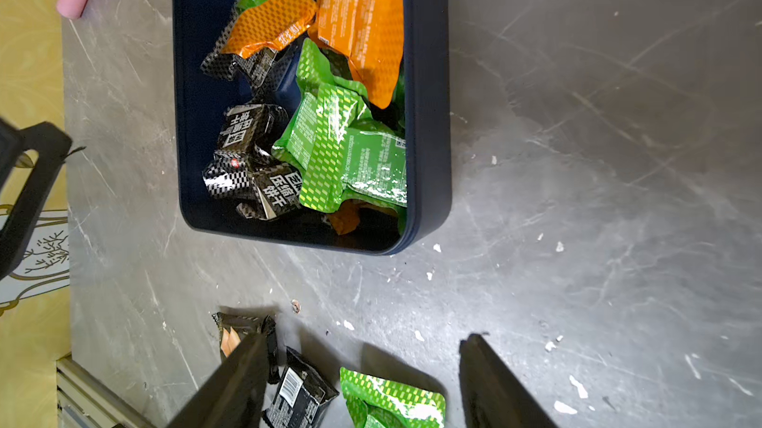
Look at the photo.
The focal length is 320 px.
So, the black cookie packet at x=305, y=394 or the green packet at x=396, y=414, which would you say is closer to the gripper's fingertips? The green packet.
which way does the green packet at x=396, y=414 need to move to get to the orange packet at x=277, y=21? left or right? Left.
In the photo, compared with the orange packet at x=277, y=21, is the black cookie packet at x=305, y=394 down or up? Down.
